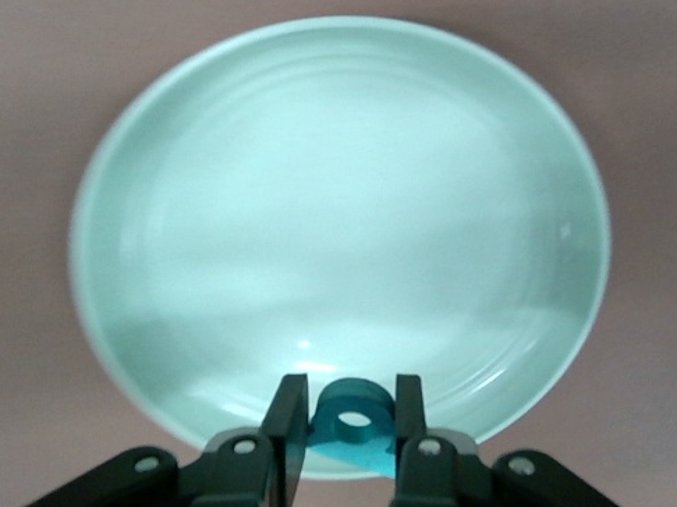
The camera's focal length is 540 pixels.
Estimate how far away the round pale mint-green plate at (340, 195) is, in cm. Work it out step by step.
Actual size ≈ 19.0 cm
Edges: (72, 236), (608, 223)
Size in the image = sqrt((608 - 72)^2 + (236 - 223)^2) = 536 px
Depth = focal length * actual size / size in the image = 540 * 19.0 / 536 = 19.1 cm
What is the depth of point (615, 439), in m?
0.28
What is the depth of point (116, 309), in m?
0.20
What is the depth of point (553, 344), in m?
0.23
